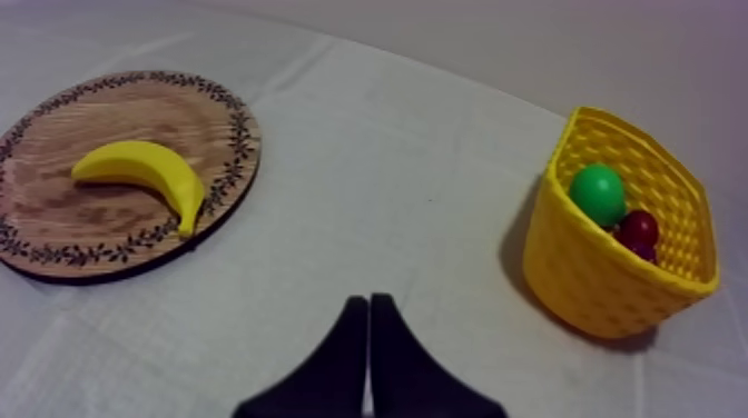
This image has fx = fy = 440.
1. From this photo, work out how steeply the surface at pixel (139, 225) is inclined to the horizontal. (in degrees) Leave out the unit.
11
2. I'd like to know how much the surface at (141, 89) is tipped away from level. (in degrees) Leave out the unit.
11
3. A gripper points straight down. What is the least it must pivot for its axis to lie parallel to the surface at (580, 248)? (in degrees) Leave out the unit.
11
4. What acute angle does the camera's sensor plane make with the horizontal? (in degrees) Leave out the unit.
46
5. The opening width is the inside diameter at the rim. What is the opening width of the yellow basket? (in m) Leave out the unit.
0.218
